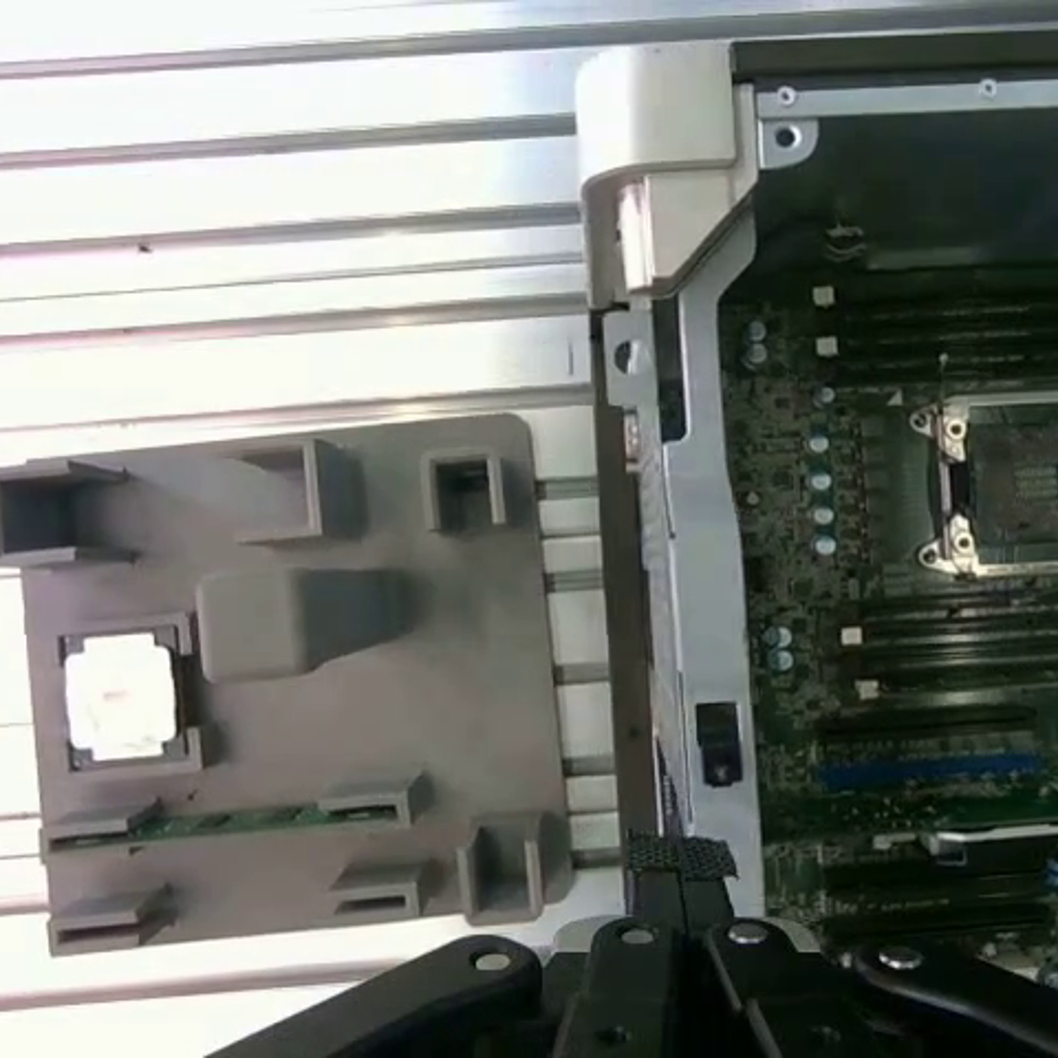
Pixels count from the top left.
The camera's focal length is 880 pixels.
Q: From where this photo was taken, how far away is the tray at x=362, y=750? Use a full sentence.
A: The tray at x=362, y=750 sits 36.4 cm from the camera.
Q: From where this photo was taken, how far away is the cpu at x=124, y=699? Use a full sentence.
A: The cpu at x=124, y=699 sits 34.8 cm from the camera.
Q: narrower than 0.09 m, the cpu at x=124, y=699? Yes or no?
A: yes
